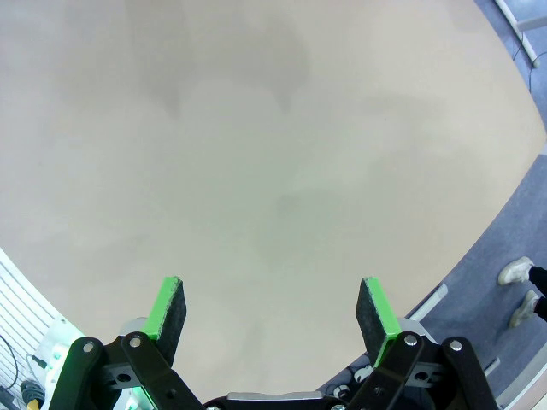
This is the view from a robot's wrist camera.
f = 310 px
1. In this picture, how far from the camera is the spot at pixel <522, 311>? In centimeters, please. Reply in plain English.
I'd say 144.6 centimeters.
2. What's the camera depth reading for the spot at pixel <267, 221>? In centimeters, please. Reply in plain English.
Maybe 28.9 centimeters.
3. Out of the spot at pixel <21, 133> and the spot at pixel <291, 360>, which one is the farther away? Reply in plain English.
I think the spot at pixel <291, 360>.
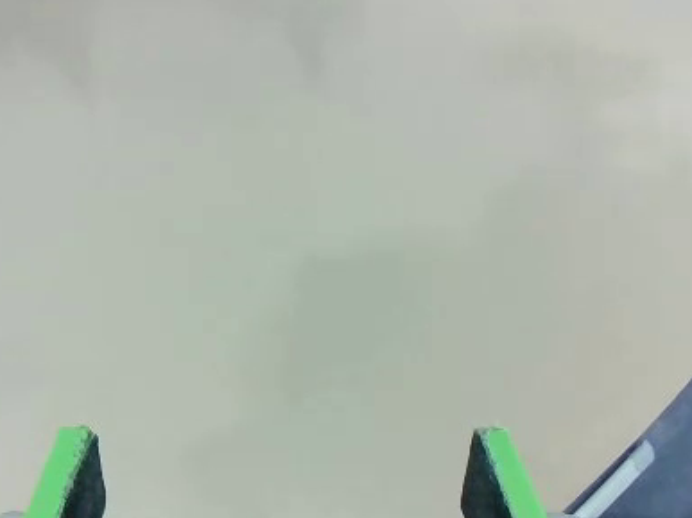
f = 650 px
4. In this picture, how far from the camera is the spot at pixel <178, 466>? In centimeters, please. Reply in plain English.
I'd say 29.1 centimeters.
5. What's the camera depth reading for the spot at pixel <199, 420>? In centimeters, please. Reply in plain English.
Maybe 28.9 centimeters.
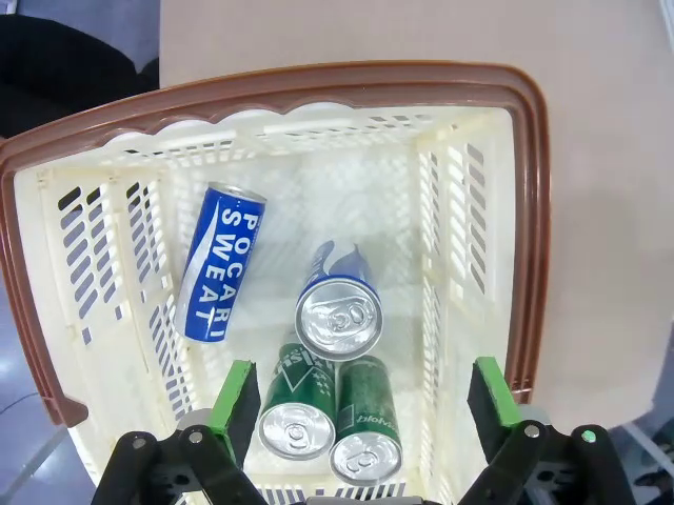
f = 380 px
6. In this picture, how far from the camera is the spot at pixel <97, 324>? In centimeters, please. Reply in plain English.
I'd say 21.1 centimeters.
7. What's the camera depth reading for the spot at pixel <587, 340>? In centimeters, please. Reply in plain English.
Maybe 36.6 centimeters.
